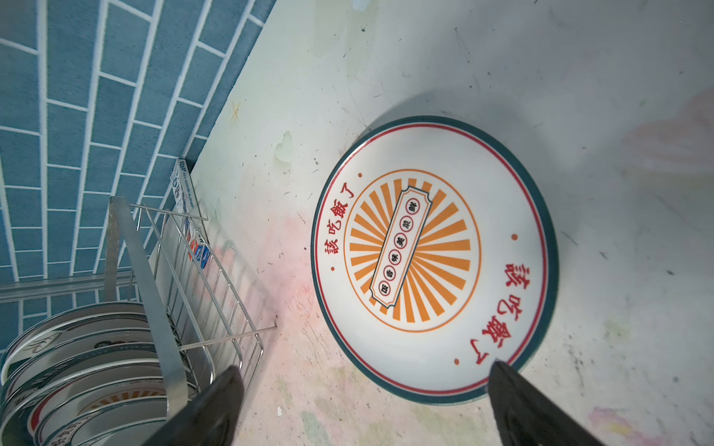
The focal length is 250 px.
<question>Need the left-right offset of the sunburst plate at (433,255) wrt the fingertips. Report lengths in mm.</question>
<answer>right 50 mm</answer>
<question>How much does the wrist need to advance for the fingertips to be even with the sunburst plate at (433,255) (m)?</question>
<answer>0.085 m</answer>
